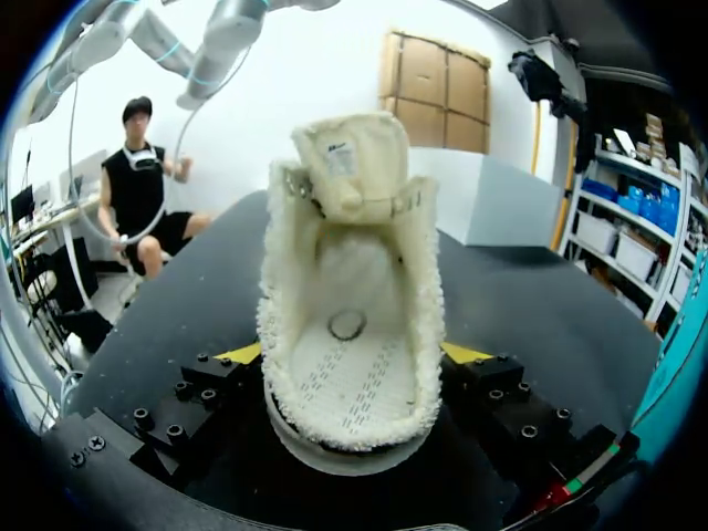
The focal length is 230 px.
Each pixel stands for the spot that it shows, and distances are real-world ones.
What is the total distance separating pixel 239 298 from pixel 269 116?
1453mm

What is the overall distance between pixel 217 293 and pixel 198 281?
32 millimetres

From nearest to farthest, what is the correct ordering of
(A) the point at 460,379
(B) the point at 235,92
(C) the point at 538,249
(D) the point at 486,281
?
(A) the point at 460,379, (D) the point at 486,281, (C) the point at 538,249, (B) the point at 235,92

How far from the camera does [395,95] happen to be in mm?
1142

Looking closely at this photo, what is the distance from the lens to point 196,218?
1093 mm

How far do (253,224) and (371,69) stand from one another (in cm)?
146.5

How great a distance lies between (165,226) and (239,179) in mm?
581

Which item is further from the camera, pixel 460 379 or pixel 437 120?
pixel 437 120

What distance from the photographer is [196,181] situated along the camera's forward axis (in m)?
1.281

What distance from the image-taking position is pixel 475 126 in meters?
1.271

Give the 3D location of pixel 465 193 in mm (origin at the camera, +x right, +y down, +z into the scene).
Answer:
(170, -103, 317)

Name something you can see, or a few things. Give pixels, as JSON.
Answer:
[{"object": "raised tongue", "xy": [337, 154]}]

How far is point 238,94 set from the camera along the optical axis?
1.082m

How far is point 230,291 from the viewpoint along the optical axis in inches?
6.87

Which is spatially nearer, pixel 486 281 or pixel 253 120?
pixel 486 281

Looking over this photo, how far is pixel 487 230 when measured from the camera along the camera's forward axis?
33.0 cm

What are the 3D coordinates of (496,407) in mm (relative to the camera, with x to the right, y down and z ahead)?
(44, 46, 52)

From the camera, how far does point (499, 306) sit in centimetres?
18.4
